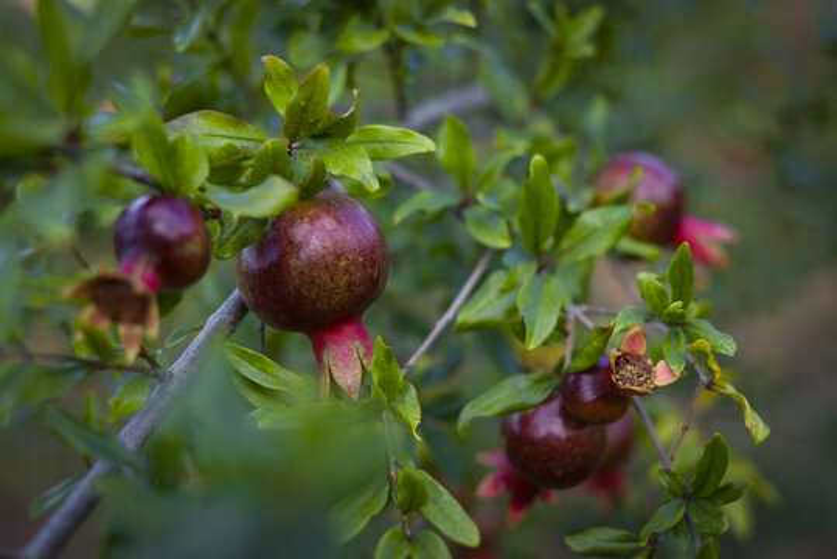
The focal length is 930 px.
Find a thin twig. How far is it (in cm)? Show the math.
Location: (395, 475)
Opposite edges: (381, 412), (407, 539)
Size in the image = sqrt((407 - 381)^2 + (539 - 412)^2) = 130 px
True size: about 4.4 cm
Depth = focal length * true size / size in the image = 930 * 4.4 / 130 = 31.5 cm
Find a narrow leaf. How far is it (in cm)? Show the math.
Location: (508, 398)
Opposite edges: (457, 421), (558, 378)
Size in the image = sqrt((558 - 457)^2 + (421 - 378)^2) = 110 px
True size: about 4.1 cm
Depth = focal length * true size / size in the image = 930 * 4.1 / 110 = 34.7 cm
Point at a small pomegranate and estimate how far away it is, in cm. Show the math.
Location: (320, 281)
Opposite edges: (306, 199), (351, 396)
Size in the image = sqrt((351 - 306)^2 + (396 - 199)^2) = 202 px
True size: about 6.7 cm
Depth = focal length * true size / size in the image = 930 * 6.7 / 202 = 30.8 cm
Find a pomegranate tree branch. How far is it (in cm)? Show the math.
Location: (451, 311)
Opposite edges: (404, 374), (493, 250)
Size in the image = sqrt((493 - 404)^2 + (374 - 250)^2) = 153 px
True size: about 6.2 cm
Depth = focal length * true size / size in the image = 930 * 6.2 / 153 = 37.7 cm
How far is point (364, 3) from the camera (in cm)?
42.9
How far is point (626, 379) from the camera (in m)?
0.325
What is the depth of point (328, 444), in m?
0.239
